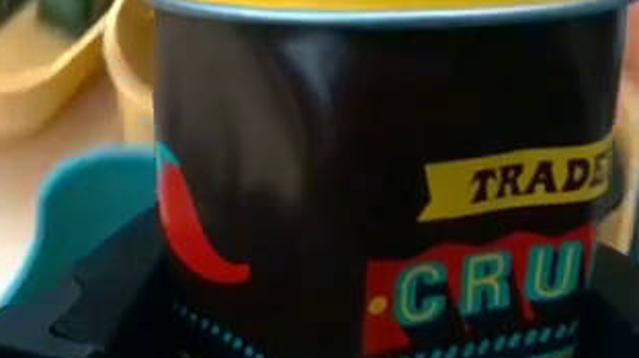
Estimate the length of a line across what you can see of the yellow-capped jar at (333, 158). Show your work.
Actual span ~ 4.8 cm
Endpoints: (158, 158), (615, 158)
Span in the image = 615 - 158 = 457 px
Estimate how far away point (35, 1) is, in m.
0.316
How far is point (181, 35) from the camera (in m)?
0.068
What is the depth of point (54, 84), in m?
0.249
